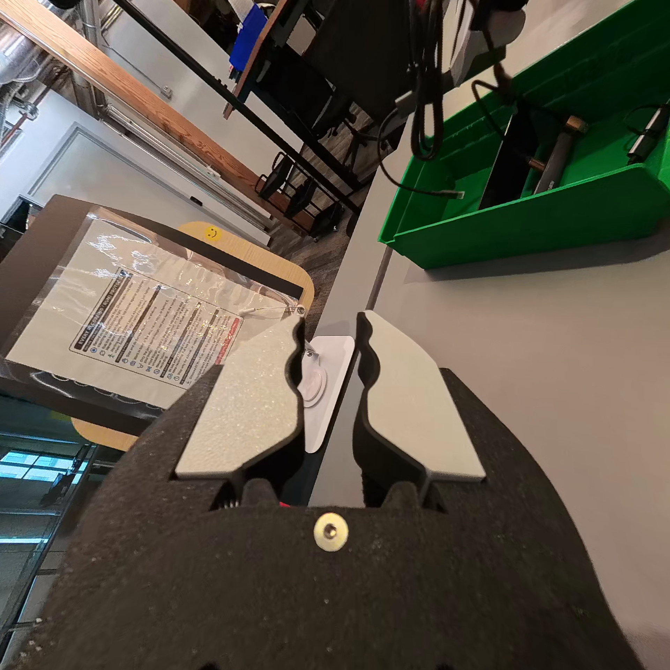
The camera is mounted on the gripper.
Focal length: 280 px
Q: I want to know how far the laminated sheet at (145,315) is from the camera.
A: 0.391 m
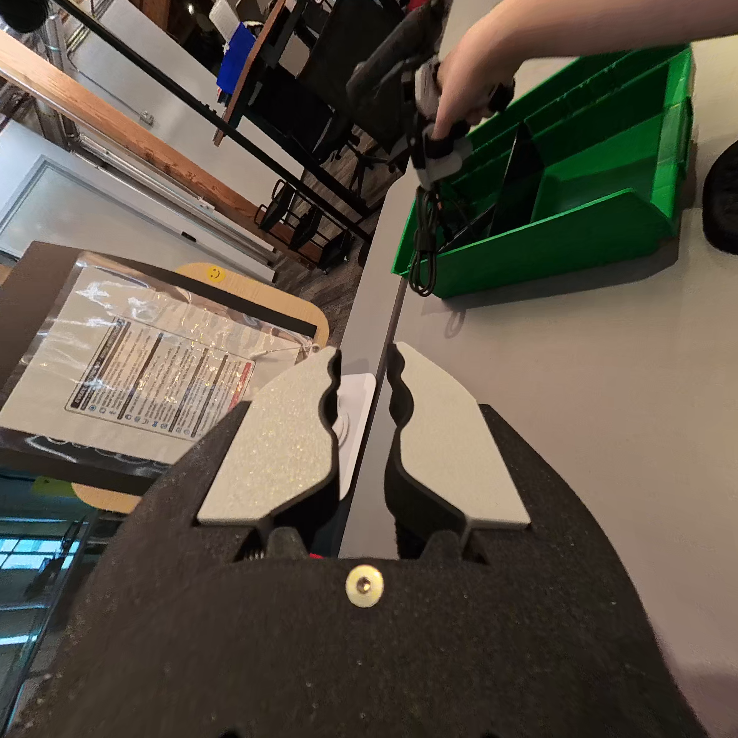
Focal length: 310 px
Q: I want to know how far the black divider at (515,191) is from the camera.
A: 0.391 m
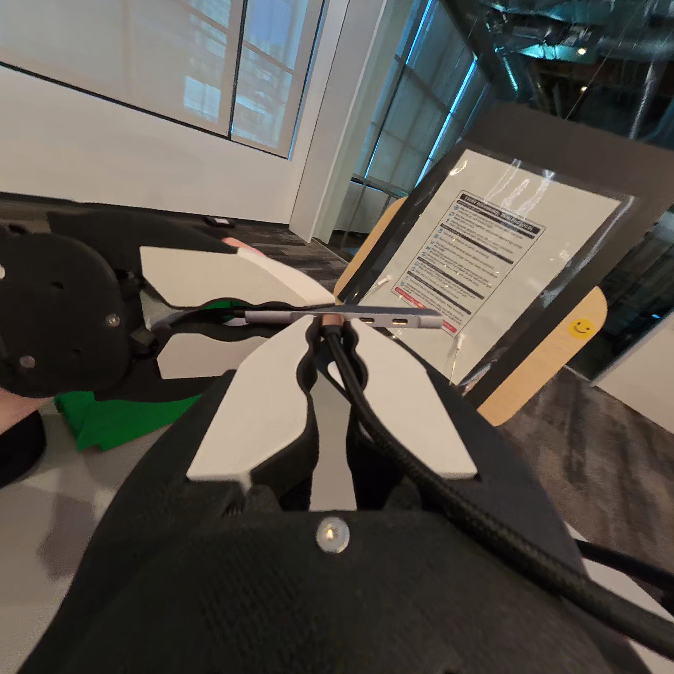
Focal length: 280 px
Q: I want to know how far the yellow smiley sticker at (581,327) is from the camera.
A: 0.343 m
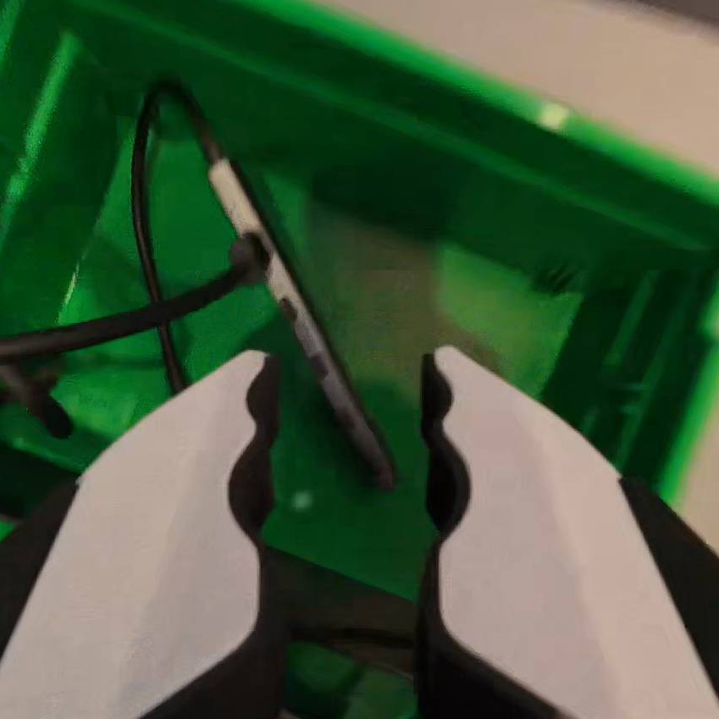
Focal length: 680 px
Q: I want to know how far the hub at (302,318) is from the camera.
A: 0.218 m
